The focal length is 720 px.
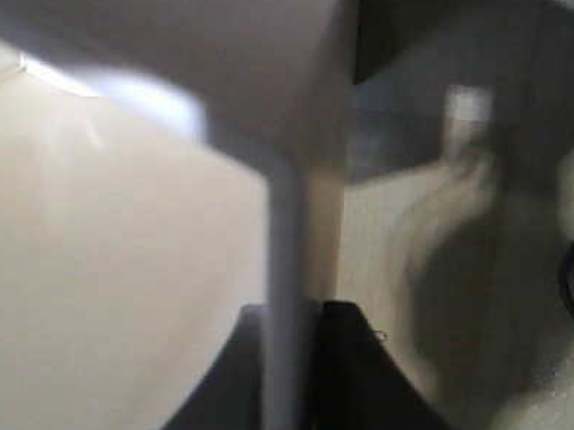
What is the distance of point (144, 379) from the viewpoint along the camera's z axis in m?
0.26

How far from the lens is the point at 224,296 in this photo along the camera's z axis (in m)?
0.30

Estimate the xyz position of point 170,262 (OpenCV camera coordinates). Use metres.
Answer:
(-0.051, 0.021, 0.326)

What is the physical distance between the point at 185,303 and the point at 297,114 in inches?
8.01

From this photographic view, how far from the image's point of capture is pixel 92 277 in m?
0.31

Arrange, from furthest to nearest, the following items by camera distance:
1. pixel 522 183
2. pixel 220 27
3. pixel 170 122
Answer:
pixel 522 183 → pixel 220 27 → pixel 170 122

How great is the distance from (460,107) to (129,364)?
0.36m

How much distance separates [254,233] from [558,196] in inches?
12.35

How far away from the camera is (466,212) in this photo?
1.884 ft

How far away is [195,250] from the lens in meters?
0.33

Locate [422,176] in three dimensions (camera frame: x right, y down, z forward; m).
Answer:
(0.107, -0.031, 0.567)

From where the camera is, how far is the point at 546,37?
51.3cm

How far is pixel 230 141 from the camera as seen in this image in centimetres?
8.1

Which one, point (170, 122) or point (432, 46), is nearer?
point (170, 122)

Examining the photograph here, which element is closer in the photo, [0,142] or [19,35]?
[19,35]

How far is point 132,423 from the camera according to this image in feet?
0.82

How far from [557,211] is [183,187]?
0.32 meters
